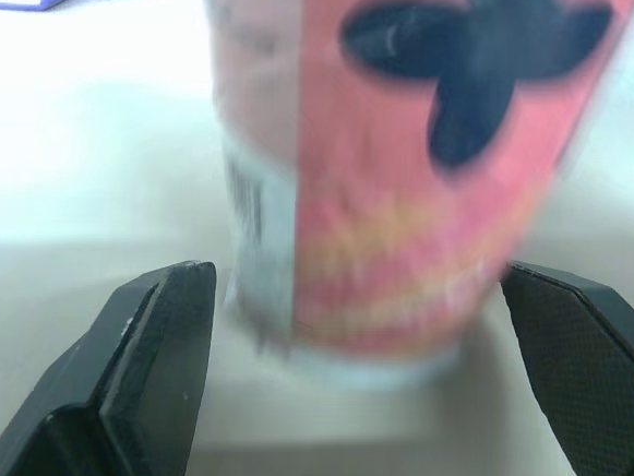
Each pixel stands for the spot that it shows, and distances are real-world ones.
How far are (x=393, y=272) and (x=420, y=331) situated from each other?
2.3 centimetres

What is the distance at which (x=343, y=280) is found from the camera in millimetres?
69

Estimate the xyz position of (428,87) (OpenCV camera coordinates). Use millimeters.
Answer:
(14, -19, 53)

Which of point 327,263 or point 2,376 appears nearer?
point 327,263

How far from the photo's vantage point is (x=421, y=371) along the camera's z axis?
91mm

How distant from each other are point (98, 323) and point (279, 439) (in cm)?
4.0

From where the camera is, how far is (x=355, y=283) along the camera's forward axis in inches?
2.72

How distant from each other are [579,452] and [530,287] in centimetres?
3.0

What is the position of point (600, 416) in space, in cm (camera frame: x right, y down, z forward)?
(4.5, 2.8, 6.7)

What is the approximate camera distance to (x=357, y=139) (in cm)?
5.6

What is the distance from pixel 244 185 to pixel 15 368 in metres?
0.068

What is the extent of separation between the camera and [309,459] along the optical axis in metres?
0.078

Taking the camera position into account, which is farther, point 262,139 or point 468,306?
point 468,306

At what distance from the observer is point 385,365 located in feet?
0.290

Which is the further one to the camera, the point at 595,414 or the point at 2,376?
the point at 2,376

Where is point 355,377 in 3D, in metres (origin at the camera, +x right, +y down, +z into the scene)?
(0.008, 0.029, 0.090)

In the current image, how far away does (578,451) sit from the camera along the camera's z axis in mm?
74

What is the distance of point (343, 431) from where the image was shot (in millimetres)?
82

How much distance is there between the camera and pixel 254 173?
6.5 centimetres

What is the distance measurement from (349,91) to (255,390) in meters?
0.063

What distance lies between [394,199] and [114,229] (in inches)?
3.70
